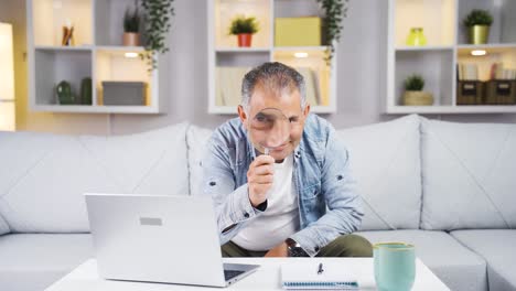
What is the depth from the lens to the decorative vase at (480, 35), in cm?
331.2
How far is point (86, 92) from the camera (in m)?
3.44
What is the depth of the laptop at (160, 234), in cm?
130.1
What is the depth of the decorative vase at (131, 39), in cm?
344.5
